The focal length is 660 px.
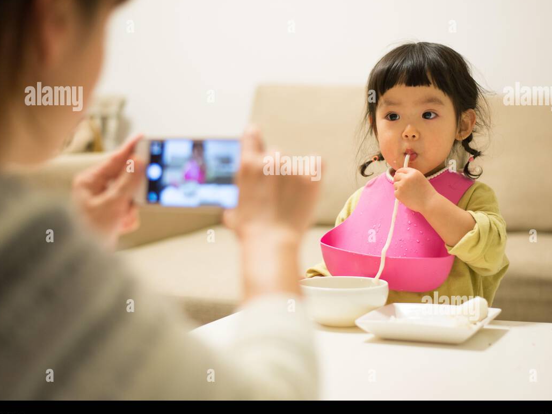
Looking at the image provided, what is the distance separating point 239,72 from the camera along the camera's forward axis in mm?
2913

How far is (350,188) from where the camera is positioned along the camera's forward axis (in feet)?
7.56

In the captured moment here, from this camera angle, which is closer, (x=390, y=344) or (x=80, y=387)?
(x=80, y=387)

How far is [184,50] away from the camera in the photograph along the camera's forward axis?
303cm

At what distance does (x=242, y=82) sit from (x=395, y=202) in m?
1.82

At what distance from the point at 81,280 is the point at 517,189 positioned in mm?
2052

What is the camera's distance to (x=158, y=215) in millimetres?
2366

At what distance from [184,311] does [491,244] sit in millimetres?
927

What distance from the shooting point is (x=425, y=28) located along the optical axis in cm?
256

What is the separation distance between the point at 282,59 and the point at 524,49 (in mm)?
990

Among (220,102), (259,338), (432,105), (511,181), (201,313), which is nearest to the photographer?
(259,338)

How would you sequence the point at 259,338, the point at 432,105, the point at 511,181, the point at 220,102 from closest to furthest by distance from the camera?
1. the point at 259,338
2. the point at 432,105
3. the point at 511,181
4. the point at 220,102

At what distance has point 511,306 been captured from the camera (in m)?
1.78

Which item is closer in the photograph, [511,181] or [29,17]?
[29,17]

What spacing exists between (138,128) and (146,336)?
2.91 m

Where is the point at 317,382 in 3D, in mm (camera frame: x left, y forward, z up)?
(-26, 420, -112)

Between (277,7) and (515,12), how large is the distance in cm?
99

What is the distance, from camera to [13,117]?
37 cm

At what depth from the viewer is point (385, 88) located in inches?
49.2

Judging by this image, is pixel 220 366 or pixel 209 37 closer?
pixel 220 366

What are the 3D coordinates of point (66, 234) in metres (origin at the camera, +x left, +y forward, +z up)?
(0.11, 0.34, -0.01)

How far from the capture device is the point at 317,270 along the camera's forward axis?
1.24 metres
